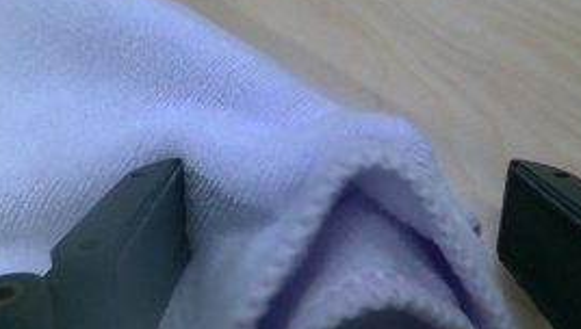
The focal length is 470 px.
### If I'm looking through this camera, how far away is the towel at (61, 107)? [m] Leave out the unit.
0.145

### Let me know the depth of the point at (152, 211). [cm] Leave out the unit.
8.1

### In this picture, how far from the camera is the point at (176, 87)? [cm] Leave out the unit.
13.0

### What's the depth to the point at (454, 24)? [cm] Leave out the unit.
14.3

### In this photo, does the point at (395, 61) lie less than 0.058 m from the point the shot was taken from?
no

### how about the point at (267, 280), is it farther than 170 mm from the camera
no

